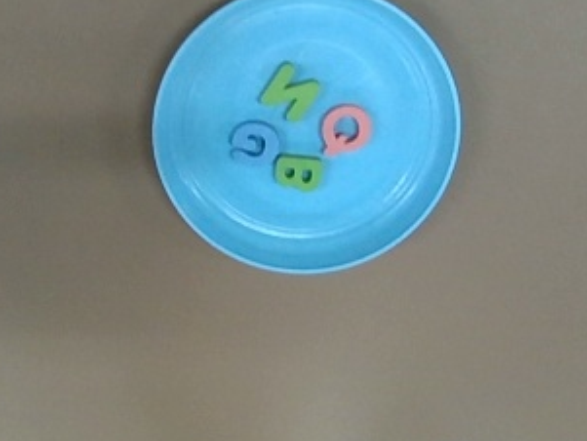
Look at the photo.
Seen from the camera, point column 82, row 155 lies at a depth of 51 centimetres.
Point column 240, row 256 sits 52 centimetres from the camera.
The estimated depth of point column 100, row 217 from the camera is 53 centimetres.
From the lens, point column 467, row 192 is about 53 centimetres away.
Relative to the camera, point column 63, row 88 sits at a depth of 49 centimetres.
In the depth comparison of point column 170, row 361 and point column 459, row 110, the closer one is point column 459, row 110.
